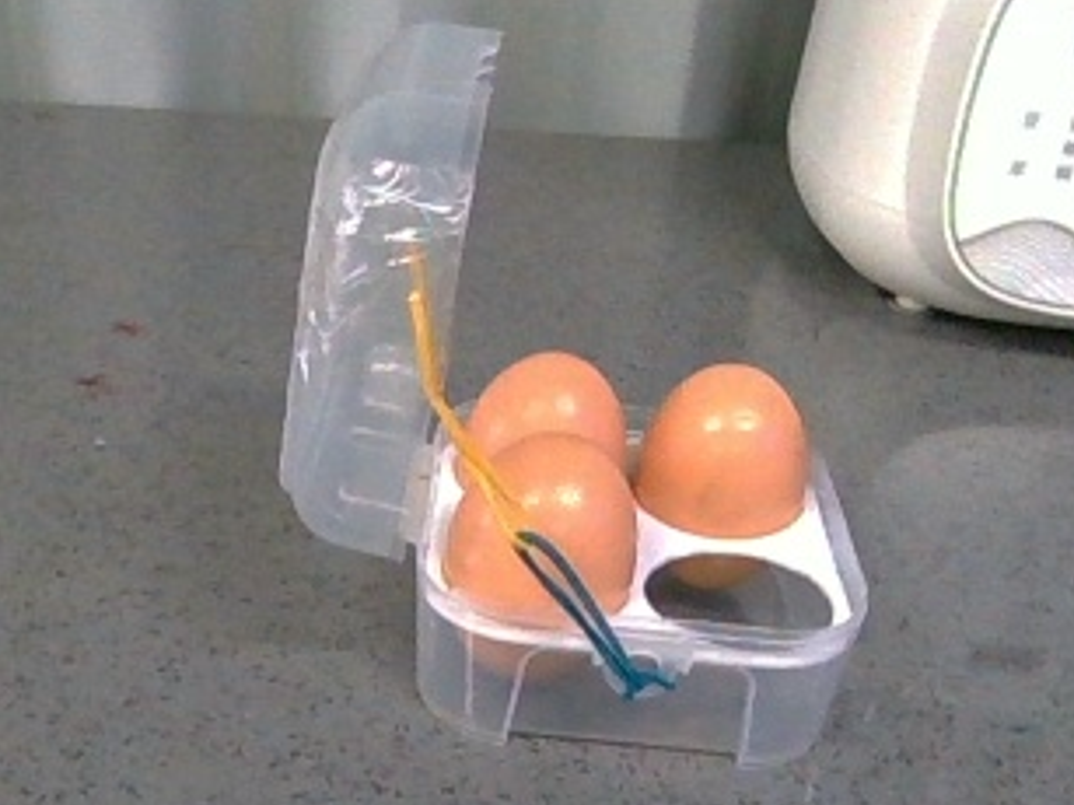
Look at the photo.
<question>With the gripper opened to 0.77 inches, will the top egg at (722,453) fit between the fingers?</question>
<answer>No.</answer>
